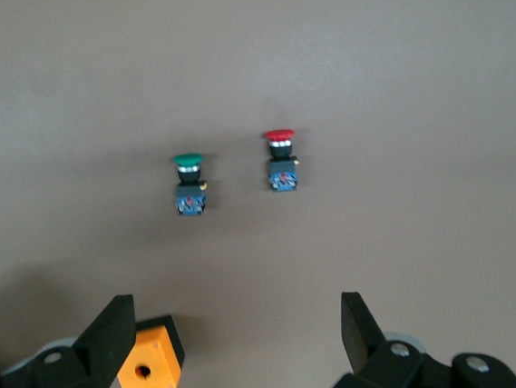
If you subtract the horizontal image position of the red cap at pixel [282, 134] from that of the green-capped button at pixel [189, 160], measured from the left edge, is the result positive?
(a) no
(b) yes
(a) no
If a scanner read the photo column by column starting from the right, which would it reach first: the red cap at pixel [282, 134] or the green-capped button at pixel [189, 160]?
(a) the green-capped button
(b) the red cap
(b) the red cap
